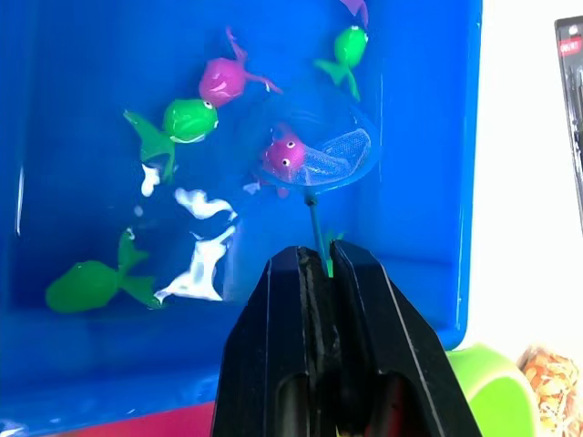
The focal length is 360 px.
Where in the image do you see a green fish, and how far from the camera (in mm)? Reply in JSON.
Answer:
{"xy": [187, 117], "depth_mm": 150}

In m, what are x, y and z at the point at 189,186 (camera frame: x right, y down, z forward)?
(-0.046, -0.013, 0.159)

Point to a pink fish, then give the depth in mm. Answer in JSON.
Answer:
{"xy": [283, 155], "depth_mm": 168}

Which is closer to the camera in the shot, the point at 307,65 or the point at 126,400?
the point at 126,400

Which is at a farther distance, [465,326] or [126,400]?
[465,326]

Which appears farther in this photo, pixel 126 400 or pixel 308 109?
pixel 308 109

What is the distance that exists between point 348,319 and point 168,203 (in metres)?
0.110

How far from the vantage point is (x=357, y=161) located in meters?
0.187

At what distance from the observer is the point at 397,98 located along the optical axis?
0.670 ft

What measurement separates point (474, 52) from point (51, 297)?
219 millimetres

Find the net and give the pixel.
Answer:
(343, 146)

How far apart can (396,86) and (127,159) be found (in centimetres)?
15.0

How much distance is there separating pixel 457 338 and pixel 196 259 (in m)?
0.137

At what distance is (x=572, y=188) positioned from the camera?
429mm

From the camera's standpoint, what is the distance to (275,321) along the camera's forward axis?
0.063 m

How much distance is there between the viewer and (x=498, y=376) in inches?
7.26

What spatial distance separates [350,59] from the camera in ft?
0.672

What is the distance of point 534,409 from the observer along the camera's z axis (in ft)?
0.673

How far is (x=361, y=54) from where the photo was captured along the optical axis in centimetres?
20.9

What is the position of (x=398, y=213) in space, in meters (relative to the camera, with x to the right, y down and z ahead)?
(0.061, -0.001, 0.202)
